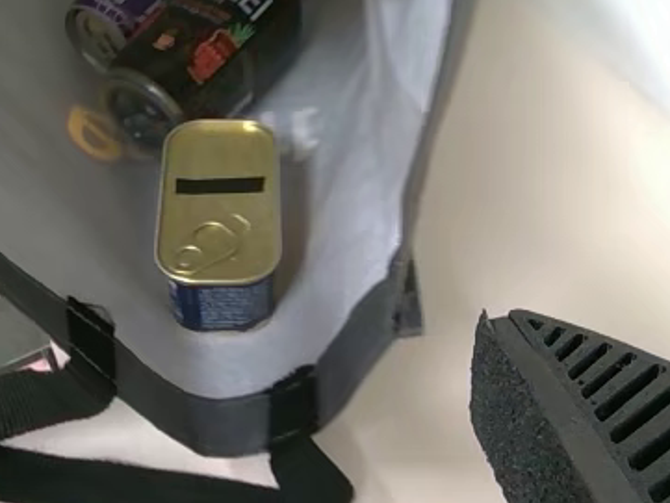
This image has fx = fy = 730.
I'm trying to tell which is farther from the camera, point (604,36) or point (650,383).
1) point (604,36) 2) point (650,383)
1

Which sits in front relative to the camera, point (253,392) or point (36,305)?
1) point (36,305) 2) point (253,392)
1

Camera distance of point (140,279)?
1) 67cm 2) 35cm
2

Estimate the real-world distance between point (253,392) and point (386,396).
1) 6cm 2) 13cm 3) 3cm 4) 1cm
1

